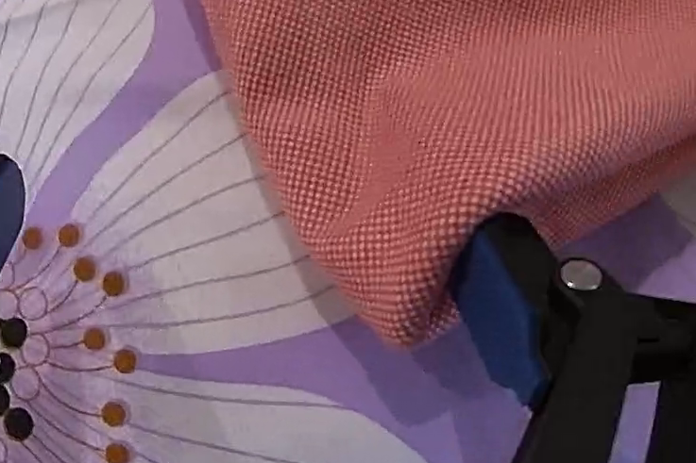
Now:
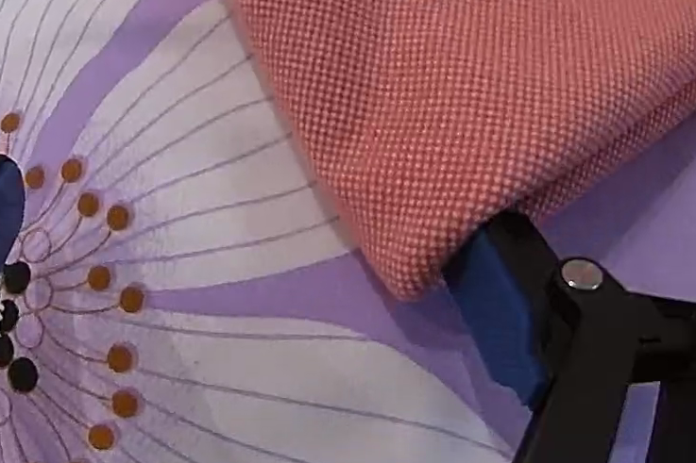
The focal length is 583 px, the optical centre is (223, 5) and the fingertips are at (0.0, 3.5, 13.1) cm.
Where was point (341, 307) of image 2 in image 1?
[327, 379]
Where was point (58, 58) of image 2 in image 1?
[57, 118]
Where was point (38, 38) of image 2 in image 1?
[37, 94]
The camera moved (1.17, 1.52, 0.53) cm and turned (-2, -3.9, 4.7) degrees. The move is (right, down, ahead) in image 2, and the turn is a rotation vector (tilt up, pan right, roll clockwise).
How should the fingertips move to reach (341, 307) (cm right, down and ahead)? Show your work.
Match in image 1: (327, 379)
Lens distortion: too large to triangulate
Depth by eye ≈ 10.1 cm
Right of the camera ≈ 2.3 cm
Down from the camera ≈ 5.9 cm
From the fingertips = (right, down, depth) - fingertips = (2.3, 5.9, 10.1) - (0.0, 3.5, 13.1) = (2.3, 2.4, -3.0) cm
Would the fingertips close on that exact spot? maybe
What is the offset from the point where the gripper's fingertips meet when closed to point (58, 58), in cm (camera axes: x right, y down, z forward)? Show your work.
Match in image 1: (57, 118)
Lens distortion: small
With the camera's turn undone = (57, 118) rotated by (2, 3.9, -4.7) degrees = (109, 107)
Shift in x = 109 - 58 = 51 px
Pixels from centre = 109 - 223 = -114 px
Depth = (focal length · move right - pixels from centre · move ahead) / shift = (583 · 1.17 - (-114) · 0.53) / 51 = (682.11 - (-60.42)) / 51 = 742.53 / 51 = 14.6 cm
Right of the camera = (x - centre x) · depth / focal length = (58 - 223) · 14.6 / 583 = -4.1 cm
Down from the camera = (y - centre y) · depth / focal length = (58 - 5) · 14.6 / 583 = 1.3 cm
From the fingertips = (right, down, depth) - fingertips = (-4.1, 1.3, 14.6) - (0.0, 3.5, 13.1) = (-4.1, -2.2, 1.5) cm
Would the fingertips close on that exact spot? no
